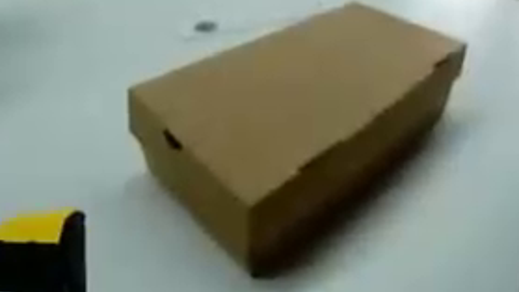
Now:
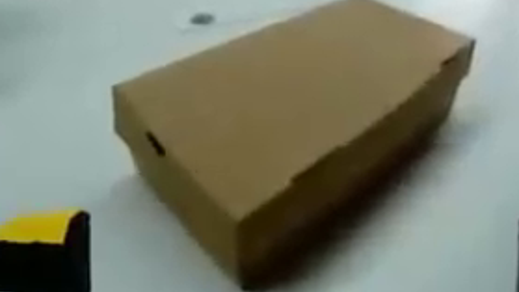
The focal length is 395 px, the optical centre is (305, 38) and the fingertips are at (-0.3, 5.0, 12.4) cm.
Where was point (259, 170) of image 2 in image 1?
[268, 160]
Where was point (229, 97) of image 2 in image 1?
[237, 97]
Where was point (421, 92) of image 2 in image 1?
[414, 91]
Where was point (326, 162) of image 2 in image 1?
[329, 155]
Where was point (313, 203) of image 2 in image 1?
[317, 195]
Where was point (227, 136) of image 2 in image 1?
[237, 132]
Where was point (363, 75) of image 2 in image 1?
[361, 76]
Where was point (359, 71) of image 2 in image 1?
[358, 73]
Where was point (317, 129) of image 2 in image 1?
[319, 124]
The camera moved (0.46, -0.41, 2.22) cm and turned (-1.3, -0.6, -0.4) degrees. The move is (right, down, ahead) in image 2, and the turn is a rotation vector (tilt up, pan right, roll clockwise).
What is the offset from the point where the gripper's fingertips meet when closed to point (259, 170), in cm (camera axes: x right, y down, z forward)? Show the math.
Match in image 1: (268, 160)
Lens distortion: small
Without the rotation = (268, 160) rotated by (1.3, 0.6, 0.4) degrees = (272, 150)
Parallax in y = 150 - 170 = -20 px
Pixels from centre = 150 - 38 = 112 px
Depth = (focal length * move down - pixels from centre * move ahead) / parallax = (395 * (-0.41) - 112 * 2.22) / (-20) = (-161.95 - 248.64) / (-20) = -410.59 / (-20) = 20.5 cm
Right of the camera ≈ -2.5 cm
Down from the camera ≈ 7.1 cm
From the fingertips = (right, down, depth) - fingertips = (-2.5, 7.1, 20.5) - (-0.3, 5.0, 12.4) = (-2.2, 2.1, 8.1) cm
Would closing now pinch that exact spot? no
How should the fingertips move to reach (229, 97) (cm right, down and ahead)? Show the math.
Match in image 1: (237, 97)
Lens distortion: small
Without the rotation = (237, 97) rotated by (1.3, 0.6, 0.4) degrees = (241, 87)
Parallax in x = 241 - 229 = 12 px
Pixels from centre = 241 - 305 = -64 px
Depth = (focal length * move right - pixels from centre * move ahead) / parallax = (395 * 0.46 - (-64) * 2.22) / 12 = (181.7 - (-142.08)) / 12 = 323.78 / 12 = 27.0 cm
Right of the camera = (x - centre x) * depth / focal length = (229 - 305) * 27.0 / 395 = -5.2 cm
Down from the camera = (y - centre y) * depth / focal length = (97 - 38) * 27.0 / 395 = 4.0 cm
From the fingertips = (right, down, depth) - fingertips = (-5.2, 4.0, 27.0) - (-0.3, 5.0, 12.4) = (-4.9, -1.0, 14.6) cm
Would closing now pinch that exact spot? no
